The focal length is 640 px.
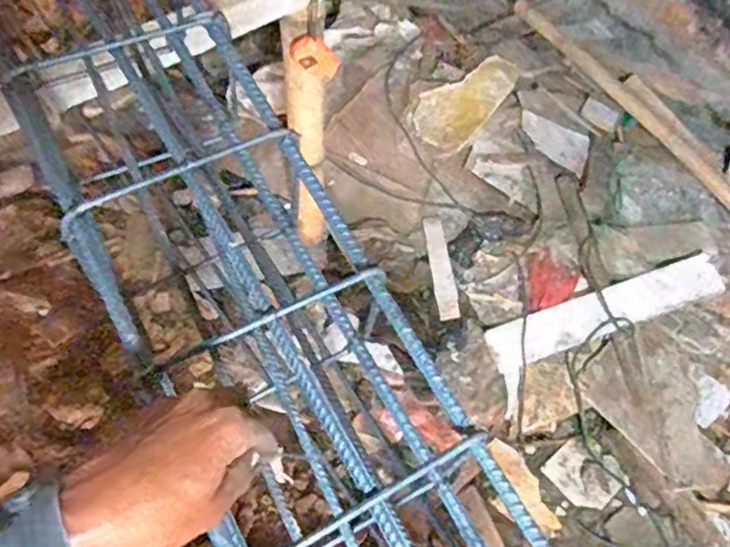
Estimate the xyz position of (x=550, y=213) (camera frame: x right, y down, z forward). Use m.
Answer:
(0.451, -0.147, 1.545)

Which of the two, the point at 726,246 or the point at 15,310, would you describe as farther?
the point at 726,246

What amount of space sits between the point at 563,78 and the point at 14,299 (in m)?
1.493

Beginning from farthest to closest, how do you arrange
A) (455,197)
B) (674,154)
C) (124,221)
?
(674,154) > (455,197) > (124,221)

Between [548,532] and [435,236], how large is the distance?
2.238 ft

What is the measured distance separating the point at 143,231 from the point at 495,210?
1.049 metres

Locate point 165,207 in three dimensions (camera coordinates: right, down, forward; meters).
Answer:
(-0.202, -0.067, 0.644)

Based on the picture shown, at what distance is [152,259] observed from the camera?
2.110ft

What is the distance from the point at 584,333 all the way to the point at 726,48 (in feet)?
2.910

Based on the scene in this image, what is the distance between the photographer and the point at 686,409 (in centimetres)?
139.9

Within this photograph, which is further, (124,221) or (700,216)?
(700,216)

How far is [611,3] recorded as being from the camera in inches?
71.86

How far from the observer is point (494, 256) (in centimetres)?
146.1

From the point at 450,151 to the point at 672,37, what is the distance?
0.748 metres

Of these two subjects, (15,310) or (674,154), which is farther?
(674,154)

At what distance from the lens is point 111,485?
32.6cm

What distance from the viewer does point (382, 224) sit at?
150.2cm

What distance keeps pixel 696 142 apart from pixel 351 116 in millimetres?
942

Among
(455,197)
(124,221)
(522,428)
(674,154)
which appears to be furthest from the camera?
(674,154)

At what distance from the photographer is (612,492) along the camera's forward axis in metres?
1.346

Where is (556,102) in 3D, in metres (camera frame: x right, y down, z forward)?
(0.511, -0.454, 1.694)

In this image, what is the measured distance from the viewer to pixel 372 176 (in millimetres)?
1534

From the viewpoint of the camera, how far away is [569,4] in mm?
1896
